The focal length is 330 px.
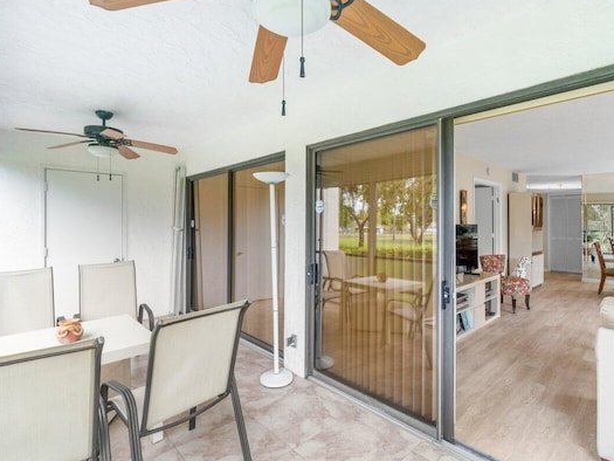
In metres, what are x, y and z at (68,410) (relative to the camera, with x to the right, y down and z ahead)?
(-0.93, 0.70, 1.38)

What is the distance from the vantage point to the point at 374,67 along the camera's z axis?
2.29m

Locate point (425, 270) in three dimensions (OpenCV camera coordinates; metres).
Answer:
(0.79, 0.27, 2.18)

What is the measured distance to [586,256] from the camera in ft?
24.0

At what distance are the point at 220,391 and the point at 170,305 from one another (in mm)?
3670

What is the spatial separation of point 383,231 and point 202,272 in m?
3.19

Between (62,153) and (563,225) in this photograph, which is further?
(563,225)

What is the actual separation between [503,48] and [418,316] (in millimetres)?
1667

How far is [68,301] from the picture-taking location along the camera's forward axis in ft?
14.5

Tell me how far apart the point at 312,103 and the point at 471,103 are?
1.41 m

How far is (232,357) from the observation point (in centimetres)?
192

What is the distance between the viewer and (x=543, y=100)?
1681mm

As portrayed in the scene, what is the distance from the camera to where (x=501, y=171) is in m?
5.92

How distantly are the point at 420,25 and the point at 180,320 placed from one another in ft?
6.53

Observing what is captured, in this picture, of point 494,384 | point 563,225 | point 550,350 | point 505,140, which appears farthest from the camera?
point 563,225

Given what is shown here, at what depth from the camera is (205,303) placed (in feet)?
15.7

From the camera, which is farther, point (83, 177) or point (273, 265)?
point (83, 177)

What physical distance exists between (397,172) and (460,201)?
2.95 meters

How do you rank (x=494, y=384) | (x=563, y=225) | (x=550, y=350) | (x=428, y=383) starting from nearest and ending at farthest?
(x=428, y=383) < (x=494, y=384) < (x=550, y=350) < (x=563, y=225)

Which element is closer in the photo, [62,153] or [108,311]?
[108,311]

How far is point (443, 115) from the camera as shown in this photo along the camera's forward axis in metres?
1.99

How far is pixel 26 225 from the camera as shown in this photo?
415 centimetres

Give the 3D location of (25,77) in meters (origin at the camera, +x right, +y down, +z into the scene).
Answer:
(-2.09, -1.14, 2.59)
